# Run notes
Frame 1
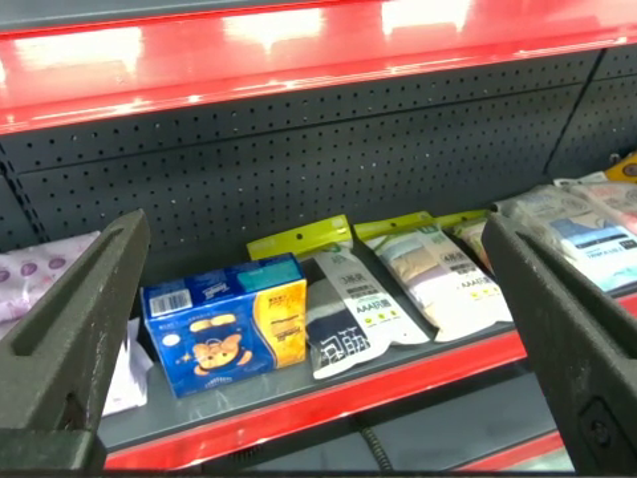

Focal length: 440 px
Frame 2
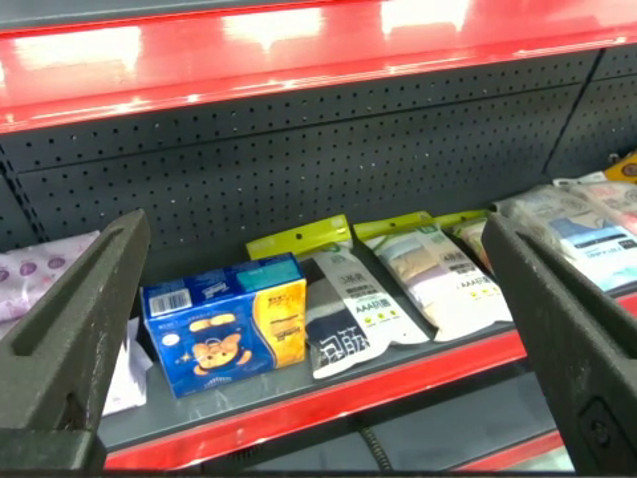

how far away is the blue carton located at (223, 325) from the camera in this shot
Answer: 439 millimeters.
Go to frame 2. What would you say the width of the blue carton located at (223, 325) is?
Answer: 159 millimeters.
